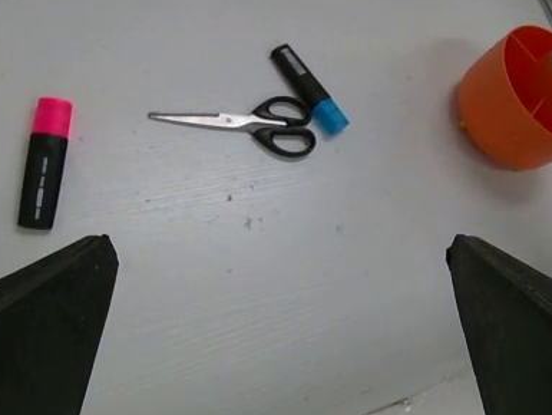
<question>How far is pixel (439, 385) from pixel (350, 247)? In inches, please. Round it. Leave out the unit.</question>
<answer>6</answer>
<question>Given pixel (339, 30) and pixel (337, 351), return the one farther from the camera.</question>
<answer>pixel (339, 30)</answer>
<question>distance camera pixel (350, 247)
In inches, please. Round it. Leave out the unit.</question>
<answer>21</answer>
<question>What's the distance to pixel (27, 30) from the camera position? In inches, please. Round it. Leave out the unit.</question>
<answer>19</answer>
